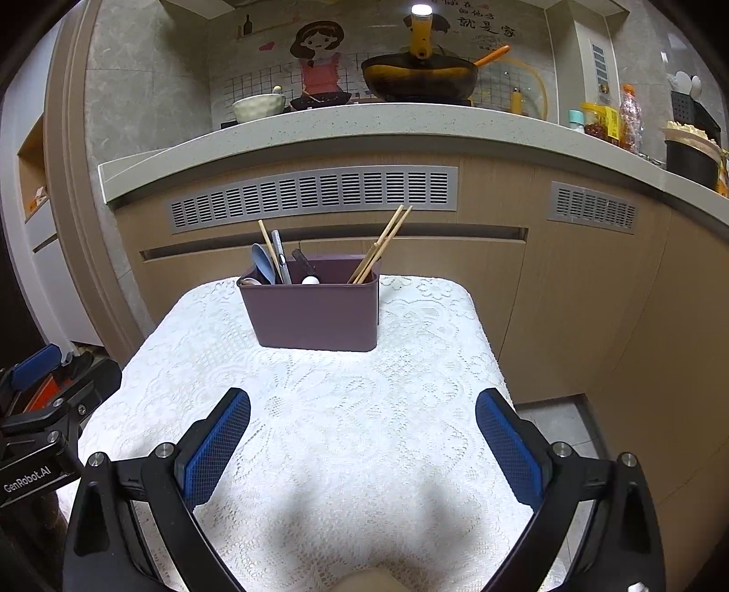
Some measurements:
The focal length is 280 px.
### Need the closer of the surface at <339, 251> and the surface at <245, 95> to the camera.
The surface at <339, 251>.

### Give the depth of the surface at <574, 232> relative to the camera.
Approx. 17.6 inches.

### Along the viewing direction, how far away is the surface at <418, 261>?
Approx. 20.5 inches.

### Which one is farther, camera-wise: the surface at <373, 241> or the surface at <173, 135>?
The surface at <173, 135>.

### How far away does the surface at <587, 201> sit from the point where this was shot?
Approx. 16.0 inches.

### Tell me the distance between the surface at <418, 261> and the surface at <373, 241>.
Approx. 3.6 inches.

